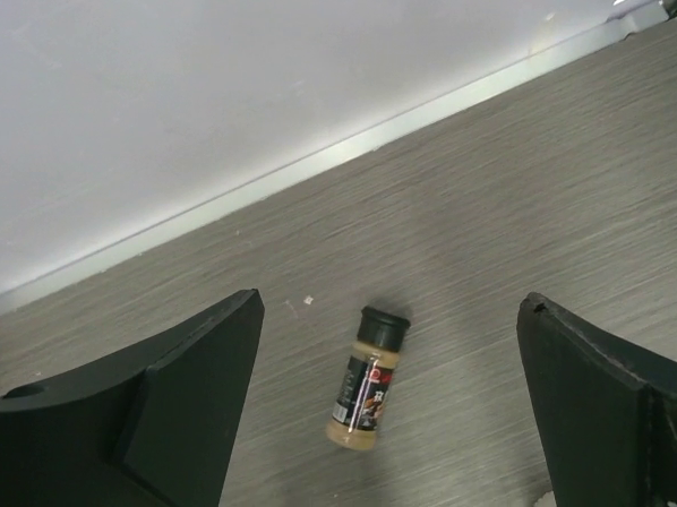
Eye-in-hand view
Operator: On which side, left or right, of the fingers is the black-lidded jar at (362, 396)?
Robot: I'm going with left.
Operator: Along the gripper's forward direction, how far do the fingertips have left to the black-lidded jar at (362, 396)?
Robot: Estimated 6.8 centimetres.
